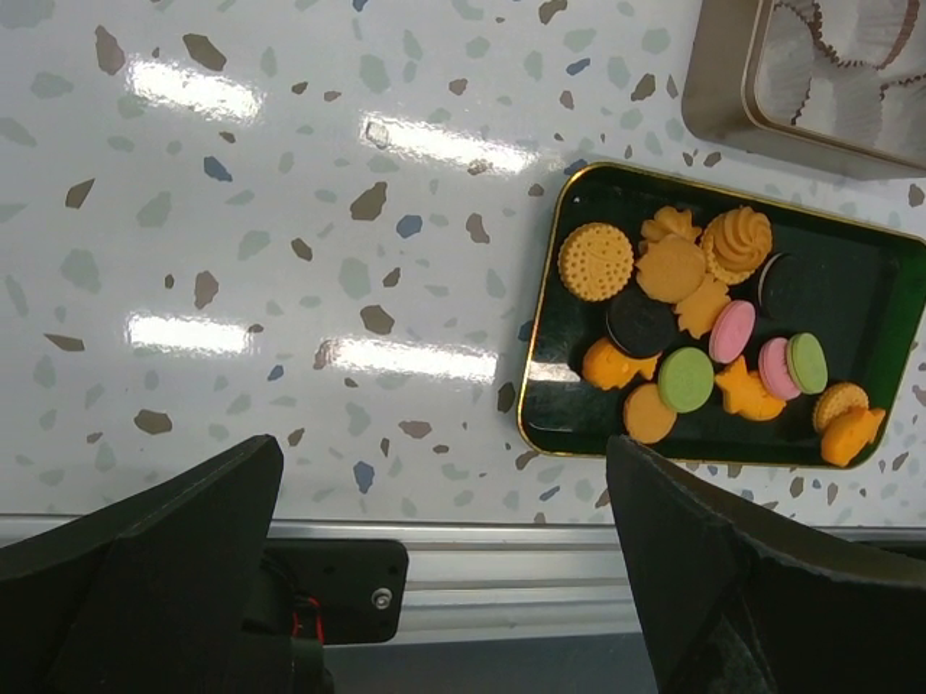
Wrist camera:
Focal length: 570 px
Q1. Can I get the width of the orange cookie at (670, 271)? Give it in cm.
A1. 3.7 cm

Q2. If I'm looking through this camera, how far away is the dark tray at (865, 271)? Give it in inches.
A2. 16.7 in

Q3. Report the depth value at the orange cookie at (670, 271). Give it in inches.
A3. 13.5 in

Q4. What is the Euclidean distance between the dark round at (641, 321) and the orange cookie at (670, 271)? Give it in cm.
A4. 3.5 cm

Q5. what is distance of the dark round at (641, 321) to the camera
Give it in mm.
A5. 349 mm

